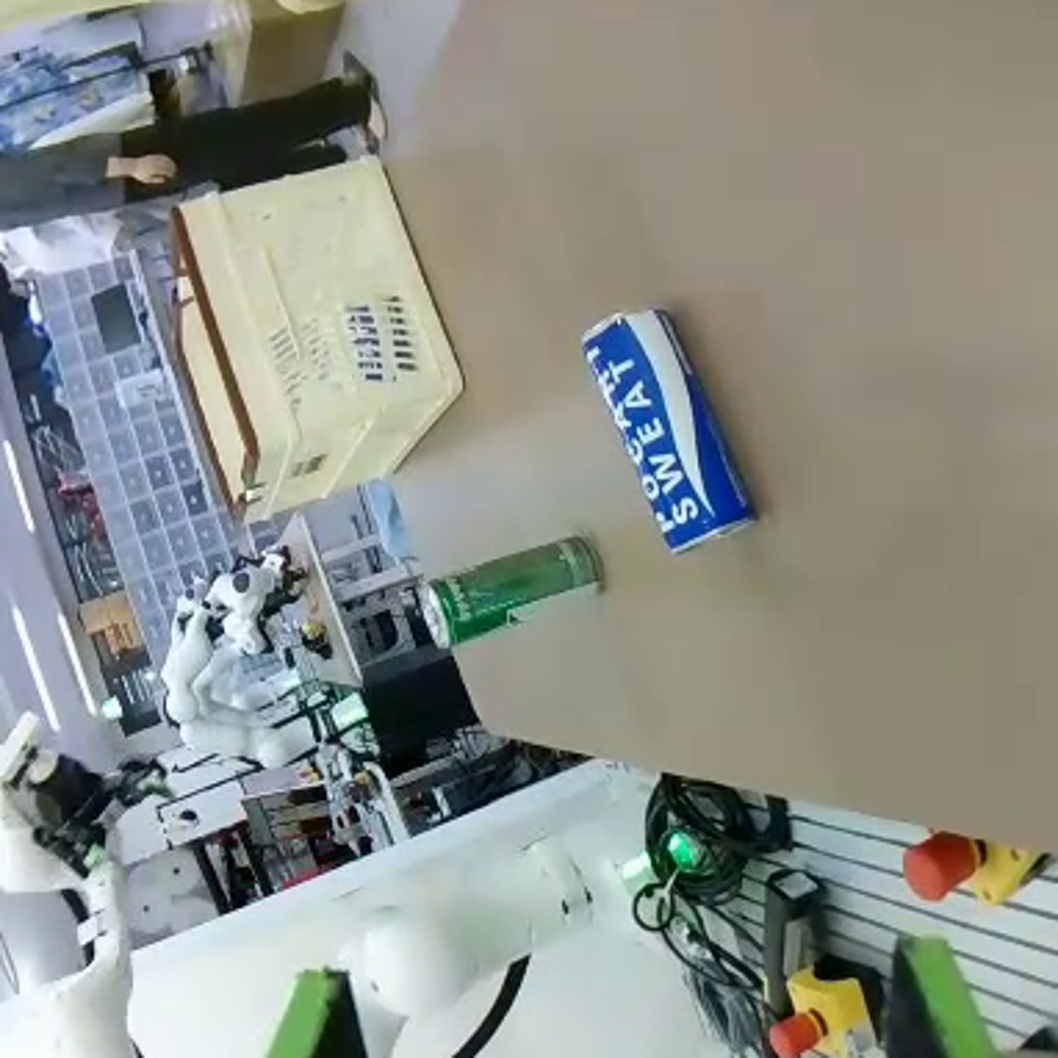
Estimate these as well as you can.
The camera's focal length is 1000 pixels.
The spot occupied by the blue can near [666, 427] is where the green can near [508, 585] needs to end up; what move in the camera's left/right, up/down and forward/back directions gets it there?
3.7in to the right, then 2.6in up, then 8.2in back.

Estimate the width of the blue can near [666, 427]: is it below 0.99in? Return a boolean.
False

